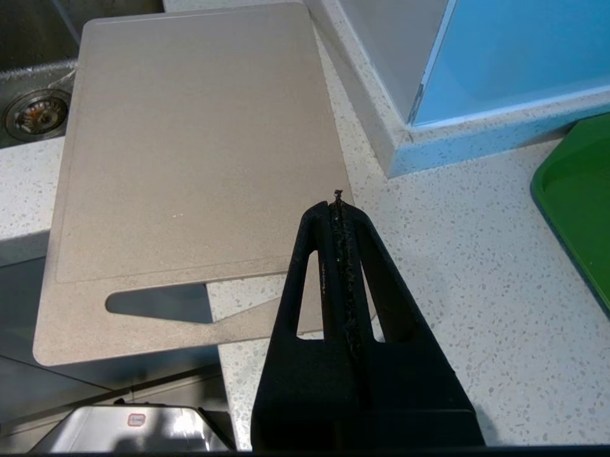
Depth-wise, of the cutting board at (192, 145) and the point at (501, 27), the nearer is the point at (501, 27).
In this image, the depth of the point at (554, 27) is roughly 0.264 metres.
Measured point to point, the point at (415, 260) and the cutting board at (192, 145) are 0.217 metres apart.
